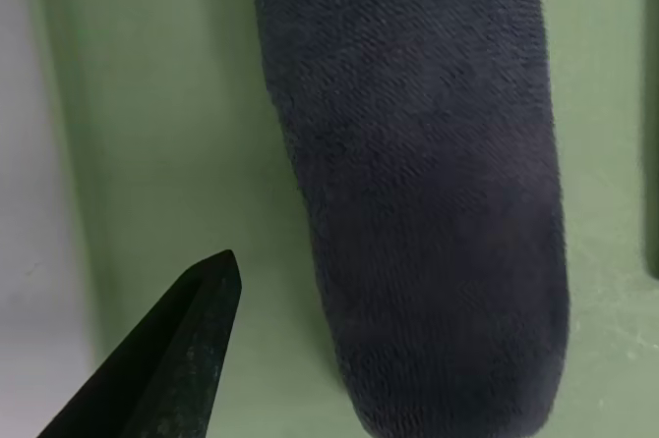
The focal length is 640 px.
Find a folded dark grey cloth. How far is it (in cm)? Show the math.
Pixel: (414, 182)
Edges: (304, 201), (558, 173)
Size in the image = √((558 - 304)² + (201 - 173)²) = 256 px
Real size ≈ 5.3 cm
Distance = focal length × real size / size in the image = 640 × 5.3 / 256 = 13.2 cm
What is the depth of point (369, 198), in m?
0.125
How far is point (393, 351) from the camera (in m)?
0.135
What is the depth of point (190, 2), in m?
0.148
